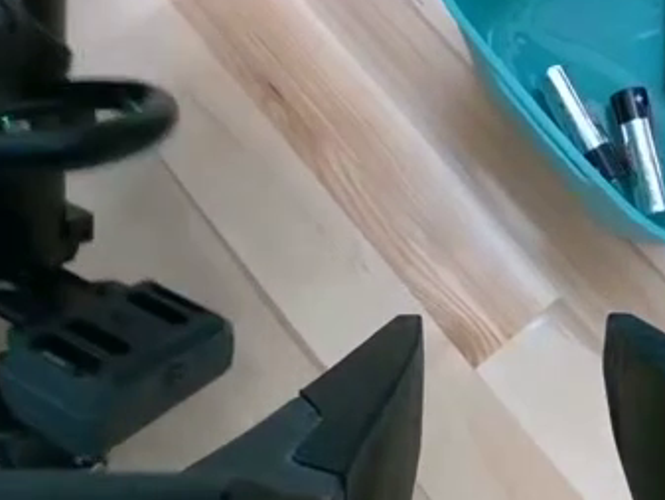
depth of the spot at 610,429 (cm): 22.4
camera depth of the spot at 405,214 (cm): 25.2
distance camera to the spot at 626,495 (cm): 22.0
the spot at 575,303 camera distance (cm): 23.2
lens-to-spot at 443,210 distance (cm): 24.9
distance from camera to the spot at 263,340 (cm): 26.0
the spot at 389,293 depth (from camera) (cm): 25.0
